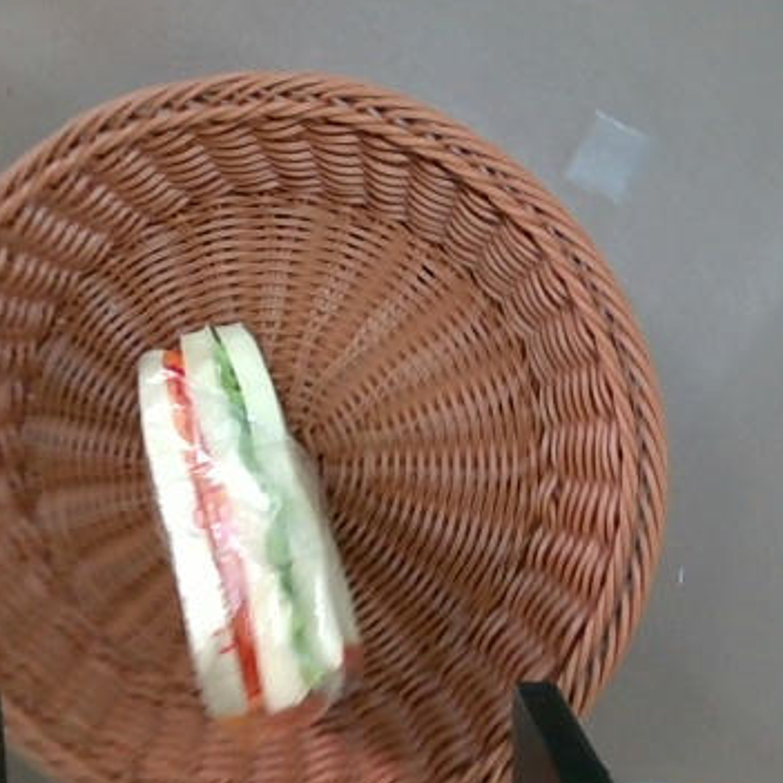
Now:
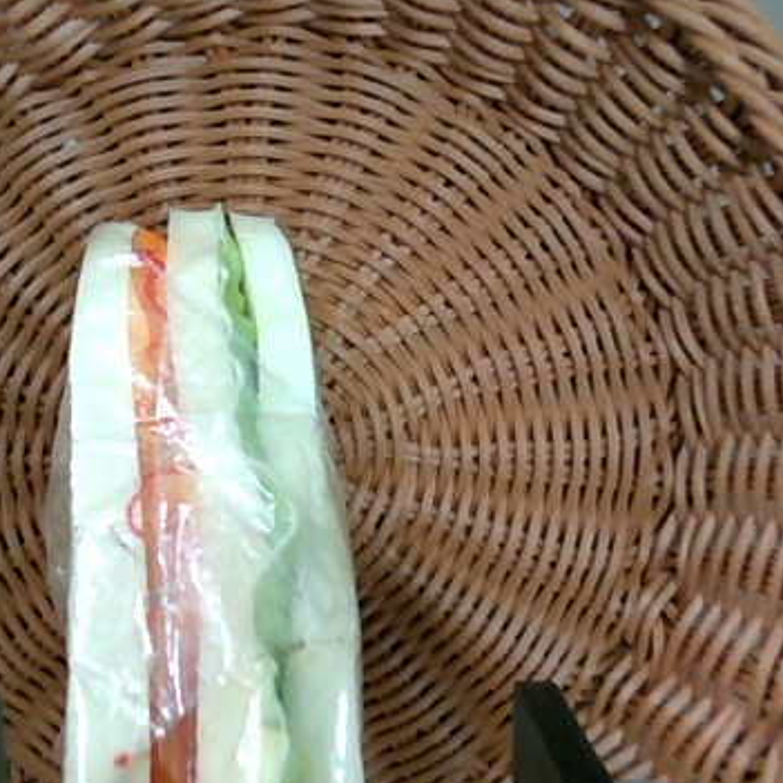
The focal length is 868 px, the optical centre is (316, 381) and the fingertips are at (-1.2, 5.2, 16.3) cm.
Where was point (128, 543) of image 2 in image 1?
[198, 532]
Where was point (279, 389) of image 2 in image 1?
[262, 429]
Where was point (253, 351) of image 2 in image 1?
[243, 412]
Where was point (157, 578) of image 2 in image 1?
[215, 546]
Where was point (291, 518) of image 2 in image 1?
[277, 500]
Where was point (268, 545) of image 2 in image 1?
[267, 517]
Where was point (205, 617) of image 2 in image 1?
[243, 559]
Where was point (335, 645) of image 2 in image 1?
[311, 557]
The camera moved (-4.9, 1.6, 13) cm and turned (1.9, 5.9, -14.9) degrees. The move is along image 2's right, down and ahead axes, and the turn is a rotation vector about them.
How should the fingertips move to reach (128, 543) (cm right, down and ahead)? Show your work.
Same point in image 1: (198, 532)
Lens distortion: small
With the camera's turn undone = (198, 532) rotated by (-1.9, -5.9, 14.9) degrees = (65, 517)
Shift in x = 65 - 128 = -63 px
Pixels from centre = 65 - 316 = -251 px
Depth = (focal length × move right - pixels from centre × move ahead) / shift = (868 × (-4.9) - (-251) × 13) / (-63) = (-4253.2 - (-3263)) / (-63) = -990.2 / (-63) = 15.7 cm
Right of the camera = (x - centre x) × depth / focal length = (128 - 316) × 15.7 / 868 = -3.4 cm
Down from the camera = (y - centre y) × depth / focal length = (543 - 381) × 15.7 / 868 = 2.9 cm
Offset = (right, down, depth) - fingertips = (-3.4, 2.9, 15.7) - (-1.2, 5.2, 16.3) = (-2.2, -2.3, -0.6) cm
Is that point where the fingertips would close? no
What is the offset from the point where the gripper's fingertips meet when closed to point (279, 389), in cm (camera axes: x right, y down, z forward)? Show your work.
Same point in image 1: (262, 429)
Lens distortion: small
With the camera's turn undone = (262, 429) rotated by (-1.9, -5.9, 14.9) degrees = (158, 431)
Shift in x = 158 - 279 = -121 px
Pixels from centre = 158 - 316 = -158 px
Depth = (focal length × move right - pixels from centre × move ahead) / shift = (868 × (-4.9) - (-158) × 13) / (-121) = (-4253.2 - (-2054)) / (-121) = -2199.2 / (-121) = 18.2 cm
Right of the camera = (x - centre x) × depth / focal length = (279 - 316) × 18.2 / 868 = -0.8 cm
Down from the camera = (y - centre y) × depth / focal length = (389 - 381) × 18.2 / 868 = 0.2 cm
Offset = (right, down, depth) - fingertips = (-0.8, 0.2, 18.2) - (-1.2, 5.2, 16.3) = (0.4, -5.0, 1.9) cm
Is that point where the fingertips would close? no
